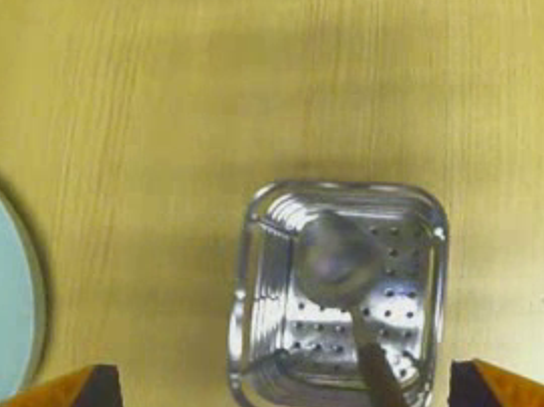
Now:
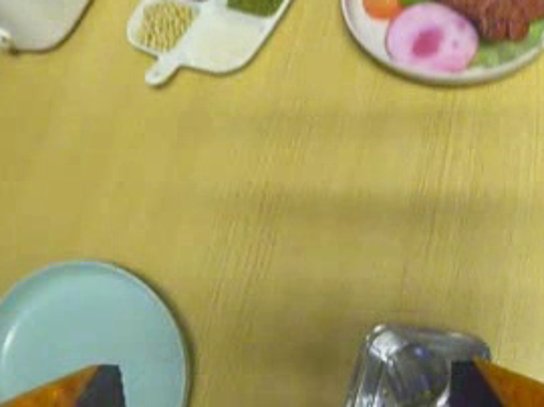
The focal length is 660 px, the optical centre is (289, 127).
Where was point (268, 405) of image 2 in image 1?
[153, 309]
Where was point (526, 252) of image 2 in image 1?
[471, 68]
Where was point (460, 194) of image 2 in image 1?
[371, 0]
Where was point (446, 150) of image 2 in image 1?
out of view
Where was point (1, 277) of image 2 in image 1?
out of view
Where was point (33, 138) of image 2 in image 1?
out of view
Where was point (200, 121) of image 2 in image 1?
out of view
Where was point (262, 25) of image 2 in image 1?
out of view
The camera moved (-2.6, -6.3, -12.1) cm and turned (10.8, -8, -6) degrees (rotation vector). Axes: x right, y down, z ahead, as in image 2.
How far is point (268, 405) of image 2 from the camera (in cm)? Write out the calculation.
In image 1: (153, 309)
Lens distortion: too large to triangulate
Estimated depth ≈ 43.6 cm
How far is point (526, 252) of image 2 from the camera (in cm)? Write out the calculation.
In image 1: (471, 68)
Lens distortion: too large to triangulate
Estimated depth ≈ 44.5 cm
